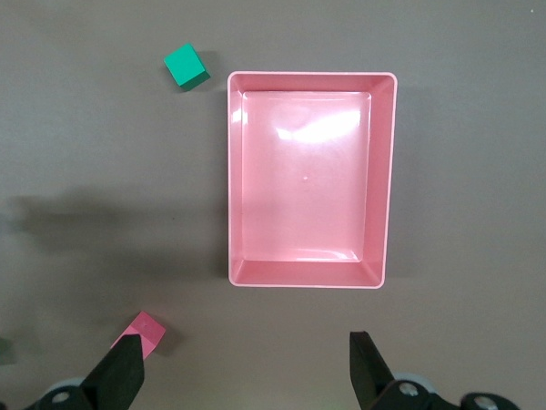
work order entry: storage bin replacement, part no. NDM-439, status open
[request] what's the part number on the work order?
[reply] the part number is NDM-439.
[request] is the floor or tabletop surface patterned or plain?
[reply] plain grey, no pattern
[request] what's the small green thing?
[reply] a green block
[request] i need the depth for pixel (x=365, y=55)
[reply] 585 mm.
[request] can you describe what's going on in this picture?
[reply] it's a view looking down at a plain grey surface with an empty pink tray, a green block and a pink block on it. black gripper fingers poke in from the bottom edge, and the pink block sits by the left one.
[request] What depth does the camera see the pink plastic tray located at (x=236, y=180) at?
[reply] 571 mm.
